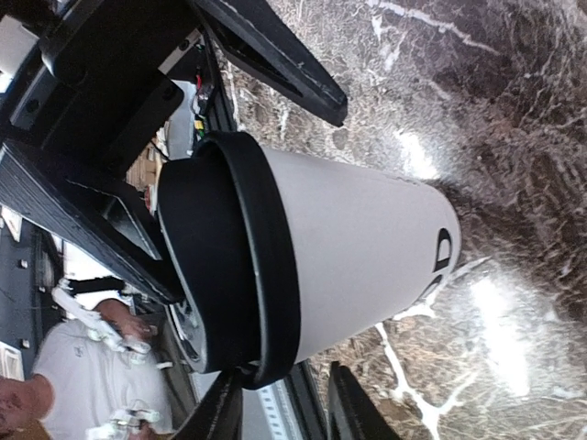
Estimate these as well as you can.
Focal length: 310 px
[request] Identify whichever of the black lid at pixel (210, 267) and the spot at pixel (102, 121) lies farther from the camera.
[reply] The spot at pixel (102, 121) is deeper.
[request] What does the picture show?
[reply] A white cup with a black lid lies on its side on a shiny brown marbled surface beside black gripper parts, with a person in a white shirt in the background.
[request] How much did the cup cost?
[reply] The photo can't tell.
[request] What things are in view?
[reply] A white cup with a black lid, a brown marbled surface, black gripper parts, and a person in a white shirt with some equipment.
